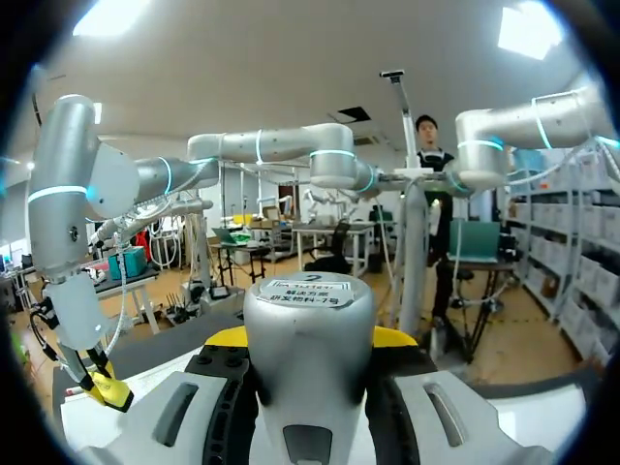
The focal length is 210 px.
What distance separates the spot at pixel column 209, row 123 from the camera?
Somewhere near 269.1cm.

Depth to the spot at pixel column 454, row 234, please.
Around 107.4cm.

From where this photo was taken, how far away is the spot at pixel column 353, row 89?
Approximately 211.4cm.

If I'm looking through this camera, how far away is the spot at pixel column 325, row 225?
356.6cm or so.

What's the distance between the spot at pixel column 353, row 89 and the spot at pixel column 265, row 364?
About 291.1cm, straight-line.

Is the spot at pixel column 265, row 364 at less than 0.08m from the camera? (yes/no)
yes

